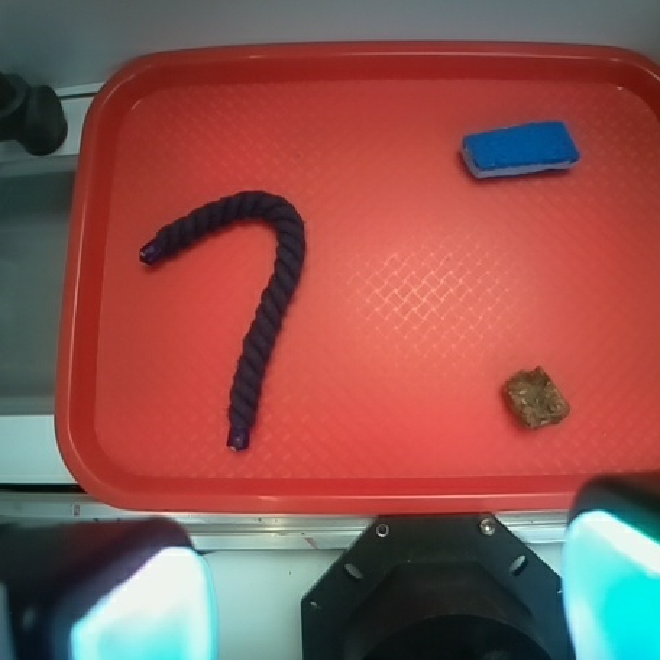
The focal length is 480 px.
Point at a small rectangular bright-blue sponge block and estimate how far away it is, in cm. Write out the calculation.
Pixel: (530, 148)
Opposite edges: (464, 156), (573, 142)
Size in the image = √((573 - 464)² + (156 - 142)²) = 110 px
Physical size ≈ 7.2 cm
Distance = focal length · physical size / size in the image = 480 · 7.2 / 110 = 31.4 cm
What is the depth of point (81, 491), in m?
0.283
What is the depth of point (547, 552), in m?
0.281
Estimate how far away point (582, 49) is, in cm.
31.2
